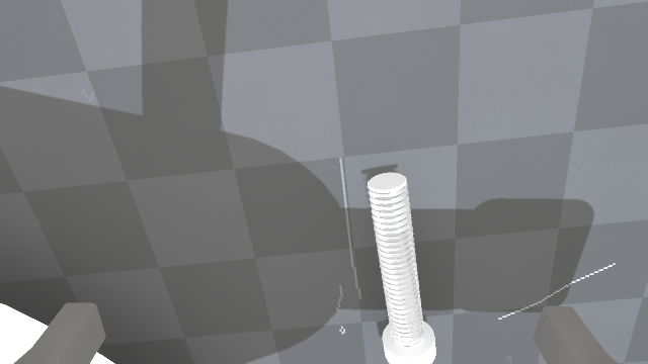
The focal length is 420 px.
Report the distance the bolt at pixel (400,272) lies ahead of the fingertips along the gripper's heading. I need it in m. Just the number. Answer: 0.016
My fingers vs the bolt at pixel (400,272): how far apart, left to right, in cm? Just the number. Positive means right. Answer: +2.1
